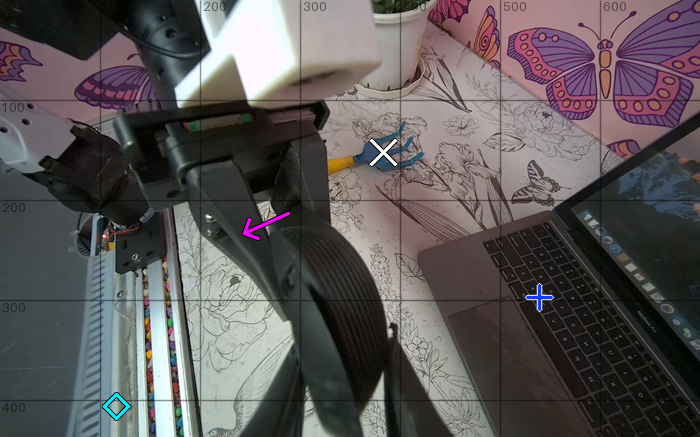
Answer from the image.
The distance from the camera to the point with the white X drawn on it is 439 mm.
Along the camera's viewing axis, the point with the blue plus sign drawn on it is 303 mm out.
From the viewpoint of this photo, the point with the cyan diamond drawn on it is 292 mm away.
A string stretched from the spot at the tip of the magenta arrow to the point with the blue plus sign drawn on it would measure 357 mm.
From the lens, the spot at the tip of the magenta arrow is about 108 mm away.
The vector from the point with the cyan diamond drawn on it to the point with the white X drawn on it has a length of 488 mm.
